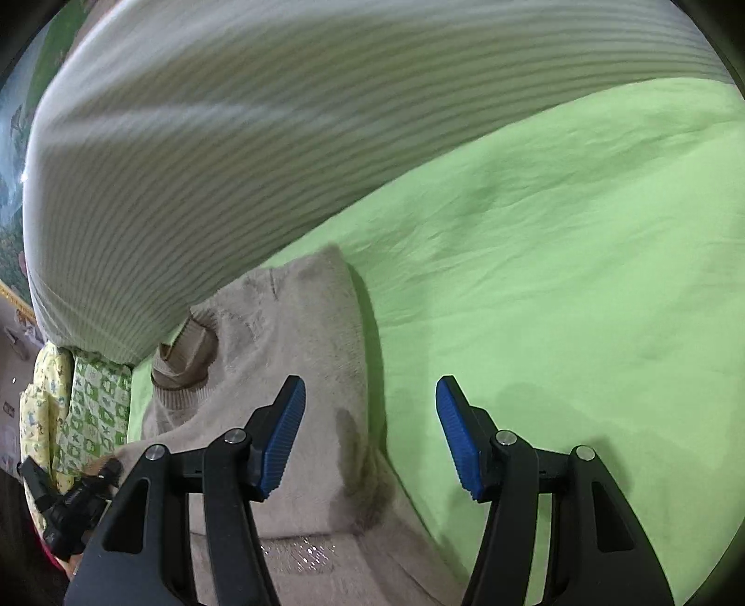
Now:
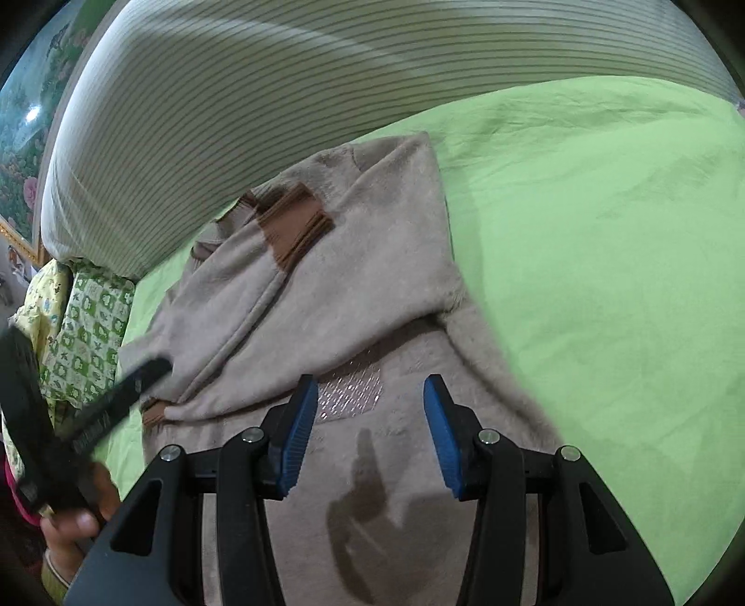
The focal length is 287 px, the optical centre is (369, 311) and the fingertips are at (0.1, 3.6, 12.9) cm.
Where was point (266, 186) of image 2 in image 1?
[203, 307]
